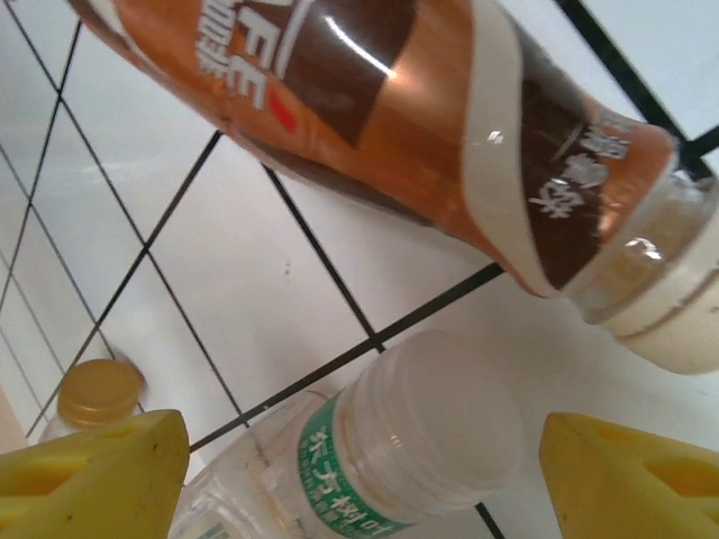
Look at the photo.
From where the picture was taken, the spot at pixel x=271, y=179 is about 16.3 cm away.
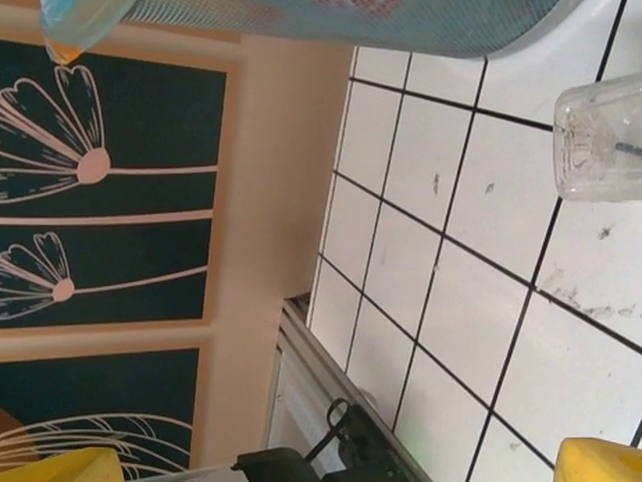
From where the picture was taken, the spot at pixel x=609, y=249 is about 31.3 cm away.
